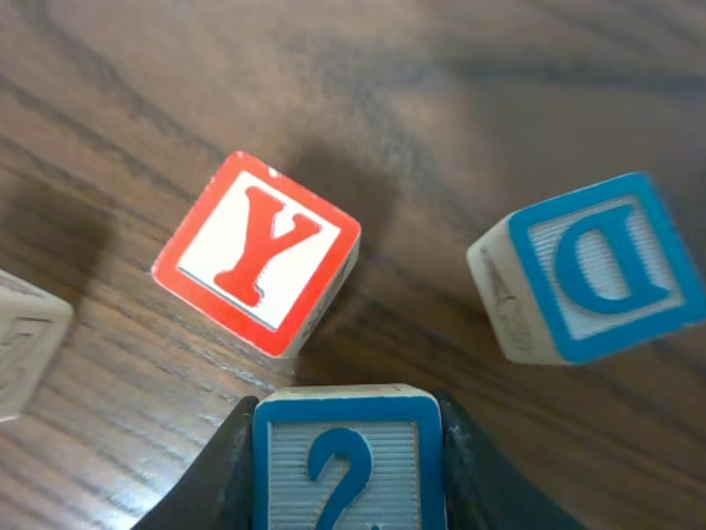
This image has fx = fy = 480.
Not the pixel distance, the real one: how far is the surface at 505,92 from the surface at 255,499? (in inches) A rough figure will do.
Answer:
4 inches or so.
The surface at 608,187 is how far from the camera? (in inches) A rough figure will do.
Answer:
4 inches, roughly.
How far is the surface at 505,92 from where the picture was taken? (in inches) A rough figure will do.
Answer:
Maybe 5 inches.
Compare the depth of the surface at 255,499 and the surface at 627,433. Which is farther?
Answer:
The surface at 627,433.
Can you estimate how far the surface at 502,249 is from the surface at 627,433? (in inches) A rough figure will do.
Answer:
Straight line: 2 inches.
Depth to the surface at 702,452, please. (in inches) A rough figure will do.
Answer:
Somewhere near 4 inches.
